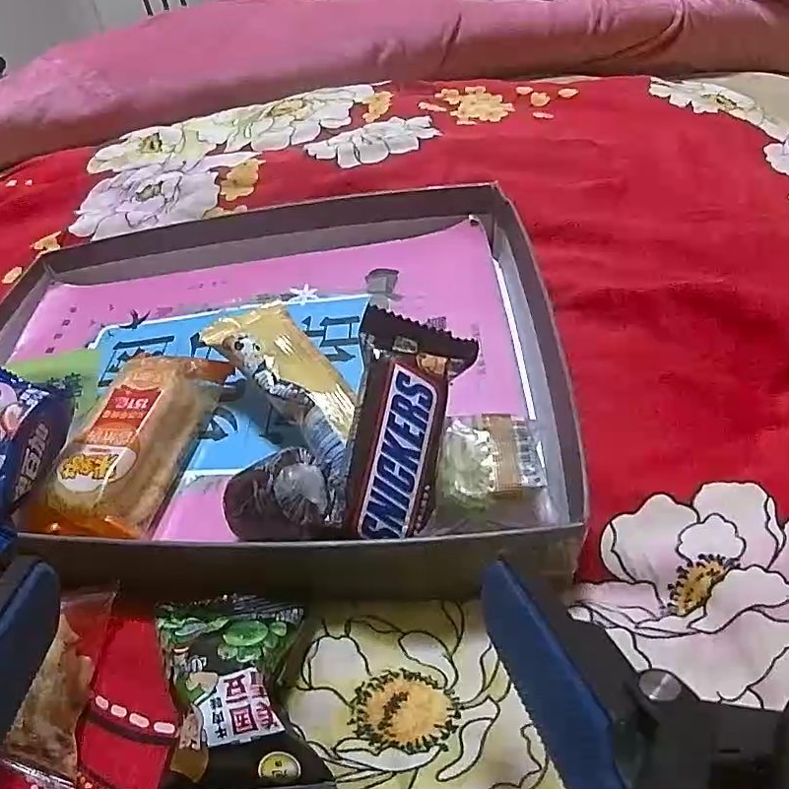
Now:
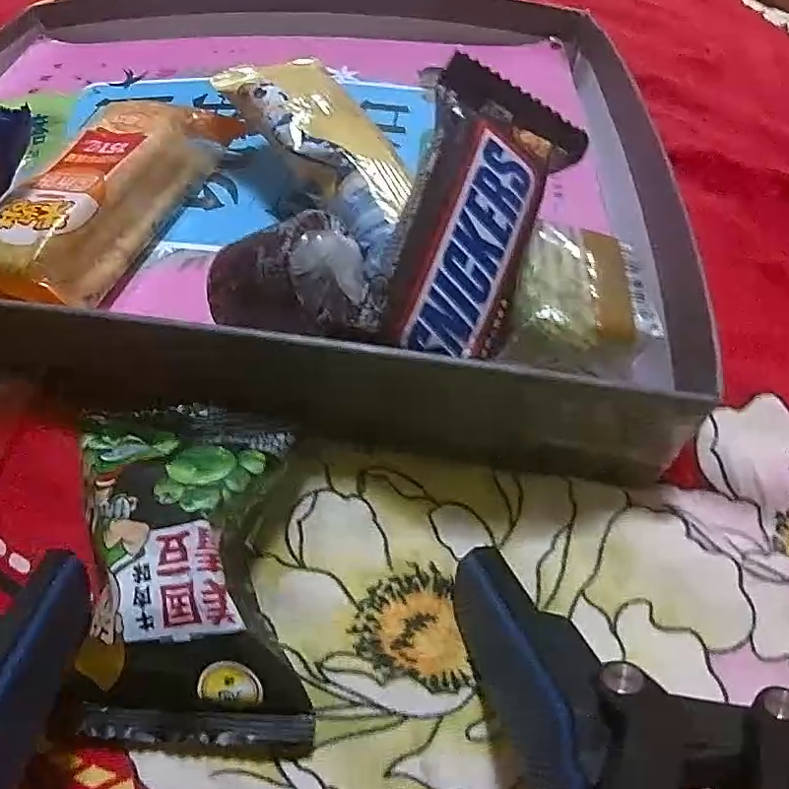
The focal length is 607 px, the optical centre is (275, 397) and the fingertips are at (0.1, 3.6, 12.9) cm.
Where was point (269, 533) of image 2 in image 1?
[291, 671]
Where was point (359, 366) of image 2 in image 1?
[332, 555]
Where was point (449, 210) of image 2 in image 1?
[377, 432]
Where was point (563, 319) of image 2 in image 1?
[468, 491]
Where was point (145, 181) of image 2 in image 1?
[165, 428]
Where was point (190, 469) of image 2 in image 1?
[239, 636]
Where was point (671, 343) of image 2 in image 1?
[565, 480]
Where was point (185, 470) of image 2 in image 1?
[235, 637]
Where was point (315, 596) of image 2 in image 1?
[323, 705]
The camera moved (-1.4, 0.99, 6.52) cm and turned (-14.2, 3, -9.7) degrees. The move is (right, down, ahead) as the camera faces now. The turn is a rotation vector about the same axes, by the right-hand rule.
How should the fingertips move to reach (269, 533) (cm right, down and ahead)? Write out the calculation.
In image 1: (291, 671)
Lens distortion: large, but it mostly cancels out here
Corrected for the turn = (291, 671) rotated by (14.2, -3, 9.7) degrees = (228, 502)
Shift in x = 228 - 269 = -41 px
Pixels from centre = 228 - 275 = -47 px
Depth = (focal length · move right - pixels from centre · move ahead) / shift = (607 · (-1.4) - (-47) · 6.52) / (-41) = (-849.8 - (-306.44)) / (-41) = -543.36 / (-41) = 13.3 cm
Right of the camera = (x - centre x) · depth / focal length = (269 - 275) · 13.3 / 607 = -0.1 cm
Down from the camera = (y - centre y) · depth / focal length = (533 - 397) · 13.3 / 607 = 3.0 cm
From the fingertips = (right, down, depth) - fingertips = (-0.1, 3.0, 13.3) - (0.1, 3.6, 12.9) = (-0.2, -0.6, 0.4) cm
Between the fingers? maybe
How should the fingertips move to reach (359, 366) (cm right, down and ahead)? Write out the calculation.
In image 1: (332, 555)
Lens distortion: small
Corrected for the turn = (332, 555) rotated by (14.2, -3, 9.7) degrees = (285, 406)
Shift in x = 285 - 359 = -74 px
Pixels from centre = 285 - 275 = 10 px
Depth = (focal length · move right - pixels from centre · move ahead) / shift = (607 · (-1.4) - 10 · 6.52) / (-74) = (-849.8 - 65.2) / (-74) = -915 / (-74) = 12.4 cm
Right of the camera = (x - centre x) · depth / focal length = (359 - 275) · 12.4 / 607 = 1.7 cm
Down from the camera = (y - centre y) · depth / focal length = (366 - 397) · 12.4 / 607 = -0.6 cm
From the fingertips = (right, down, depth) - fingertips = (1.7, -0.6, 12.4) - (0.1, 3.6, 12.9) = (1.6, -4.2, -0.5) cm
Between the fingers? no
